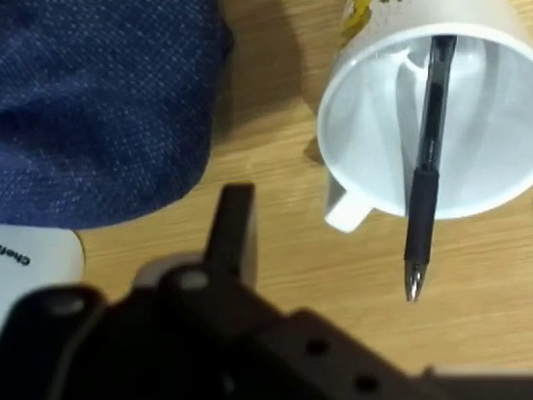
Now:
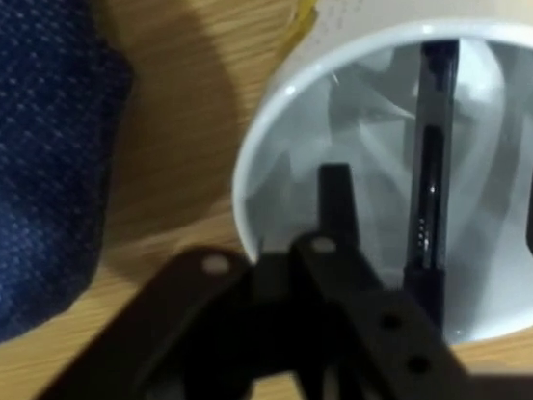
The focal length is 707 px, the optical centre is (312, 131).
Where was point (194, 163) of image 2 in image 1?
[264, 102]
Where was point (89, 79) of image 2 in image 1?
[216, 43]
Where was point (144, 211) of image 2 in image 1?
[224, 136]
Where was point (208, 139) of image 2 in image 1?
[276, 86]
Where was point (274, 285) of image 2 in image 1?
on the gripper
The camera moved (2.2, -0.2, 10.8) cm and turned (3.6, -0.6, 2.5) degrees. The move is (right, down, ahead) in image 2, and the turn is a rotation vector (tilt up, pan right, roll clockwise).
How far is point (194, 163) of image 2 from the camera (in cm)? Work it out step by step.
Match in image 1: (264, 102)
Lens distortion: small
With the camera's turn undone = (264, 102) rotated by (-3.6, 0.6, -2.5) degrees = (271, 148)
Parallax in x = 271 − 194 = 77 px
Pixels from centre = 271 − 312 = -41 px
Depth = (focal length × move right − pixels from centre × move ahead) ÷ parallax = (707 × 2.2 − (-41) × 10.8) ÷ 77 = (1555.4 − (-442.8)) ÷ 77 = 1998.2 ÷ 77 = 26.0 cm
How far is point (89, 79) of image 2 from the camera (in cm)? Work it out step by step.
Match in image 1: (216, 43)
Lens distortion: small
With the camera's turn undone = (216, 43) rotated by (-3.6, 0.6, -2.5) degrees = (221, 92)
Parallax in x = 221 − 89 = 132 px
Pixels from centre = 221 − 312 = -91 px
Depth = (focal length × move right − pixels from centre × move ahead) ÷ parallax = (707 × 2.2 − (-91) × 10.8) ÷ 132 = (1555.4 − (-982.8)) ÷ 132 = 2538.2 ÷ 132 = 19.2 cm
